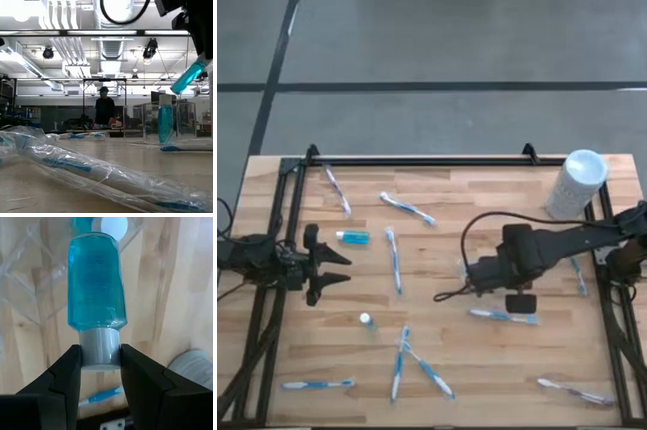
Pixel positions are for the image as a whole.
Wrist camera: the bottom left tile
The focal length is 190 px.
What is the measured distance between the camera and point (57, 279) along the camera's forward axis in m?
0.239

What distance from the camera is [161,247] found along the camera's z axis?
27.4 cm

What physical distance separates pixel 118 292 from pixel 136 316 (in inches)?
7.85

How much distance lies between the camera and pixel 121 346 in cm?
10.5

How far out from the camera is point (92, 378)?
0.327 meters

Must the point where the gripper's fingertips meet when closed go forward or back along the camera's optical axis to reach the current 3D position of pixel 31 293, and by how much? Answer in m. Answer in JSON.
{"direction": "forward", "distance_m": 0.123}

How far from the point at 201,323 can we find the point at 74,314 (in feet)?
1.054

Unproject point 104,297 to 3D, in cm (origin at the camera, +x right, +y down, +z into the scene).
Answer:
(-0.1, -1.5, 10.7)

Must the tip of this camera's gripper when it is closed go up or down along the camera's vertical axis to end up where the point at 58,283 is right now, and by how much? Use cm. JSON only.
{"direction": "up", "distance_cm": 6.9}

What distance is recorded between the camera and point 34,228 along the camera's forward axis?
0.674 ft

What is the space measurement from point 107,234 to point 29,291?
5.71 inches

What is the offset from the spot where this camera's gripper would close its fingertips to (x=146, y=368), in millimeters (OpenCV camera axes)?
(17, 0, -33)

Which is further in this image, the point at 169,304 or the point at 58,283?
the point at 169,304

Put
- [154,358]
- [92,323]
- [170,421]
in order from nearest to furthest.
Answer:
[170,421]
[92,323]
[154,358]

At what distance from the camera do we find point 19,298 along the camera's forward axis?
0.230 meters

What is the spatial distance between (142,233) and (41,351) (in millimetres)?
212

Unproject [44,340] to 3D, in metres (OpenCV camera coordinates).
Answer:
(-0.089, 0.024, 0.266)

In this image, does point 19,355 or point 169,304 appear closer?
point 19,355

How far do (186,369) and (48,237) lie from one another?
1.004 feet

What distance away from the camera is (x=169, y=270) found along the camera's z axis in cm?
29.5

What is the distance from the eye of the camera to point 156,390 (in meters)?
0.066

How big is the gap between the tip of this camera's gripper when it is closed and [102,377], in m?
0.237

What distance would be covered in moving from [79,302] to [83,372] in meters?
0.230

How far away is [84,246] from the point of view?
11.6 centimetres

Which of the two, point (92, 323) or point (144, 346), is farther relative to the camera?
point (144, 346)

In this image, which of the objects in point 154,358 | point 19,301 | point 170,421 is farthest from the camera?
point 154,358

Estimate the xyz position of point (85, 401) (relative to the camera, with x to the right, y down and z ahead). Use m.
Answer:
(-0.037, 0.137, 0.340)
